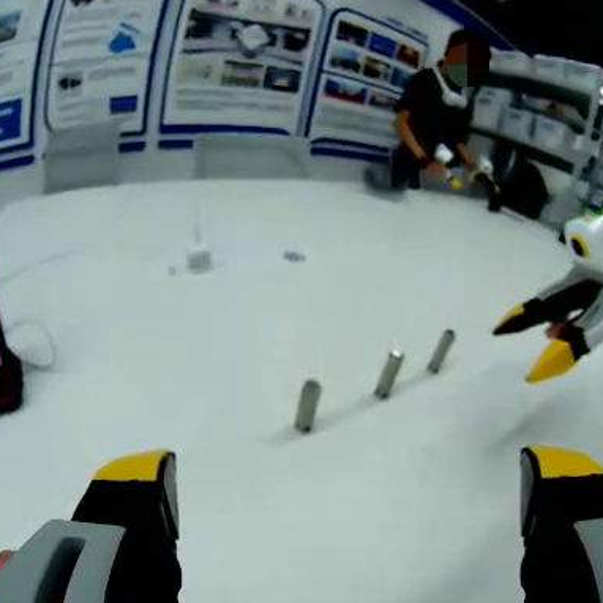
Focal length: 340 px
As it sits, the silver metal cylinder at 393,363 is 5.3 centimetres tall.
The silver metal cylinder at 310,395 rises 5.5 centimetres from the table.
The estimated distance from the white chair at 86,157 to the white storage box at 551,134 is 303.6 centimetres.
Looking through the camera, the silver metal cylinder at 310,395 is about 25.2 centimetres away.
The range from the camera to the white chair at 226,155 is 95.3 centimetres.
